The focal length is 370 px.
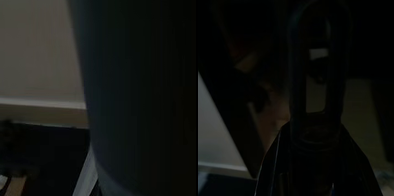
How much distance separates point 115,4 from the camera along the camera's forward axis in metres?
0.05

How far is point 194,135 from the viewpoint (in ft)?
0.16

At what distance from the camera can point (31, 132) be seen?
1.02m

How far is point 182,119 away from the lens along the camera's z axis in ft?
0.16

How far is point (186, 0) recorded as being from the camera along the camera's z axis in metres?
0.04

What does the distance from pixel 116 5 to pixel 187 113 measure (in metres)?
0.02

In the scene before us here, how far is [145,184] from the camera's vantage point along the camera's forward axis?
2.24 inches

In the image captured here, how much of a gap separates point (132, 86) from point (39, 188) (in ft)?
2.94

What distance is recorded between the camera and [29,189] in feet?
3.00

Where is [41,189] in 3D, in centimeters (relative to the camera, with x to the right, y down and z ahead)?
(-13.6, 22.1, 90.5)

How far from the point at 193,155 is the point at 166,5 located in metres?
0.02

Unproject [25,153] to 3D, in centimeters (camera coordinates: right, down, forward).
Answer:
(-18.7, 14.6, 98.3)

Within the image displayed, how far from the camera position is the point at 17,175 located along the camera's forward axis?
0.94 meters

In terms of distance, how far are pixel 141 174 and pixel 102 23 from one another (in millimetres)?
24

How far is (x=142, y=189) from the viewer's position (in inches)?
2.26

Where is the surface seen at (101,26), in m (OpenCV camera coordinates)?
(0.001, -0.009, 0.049)
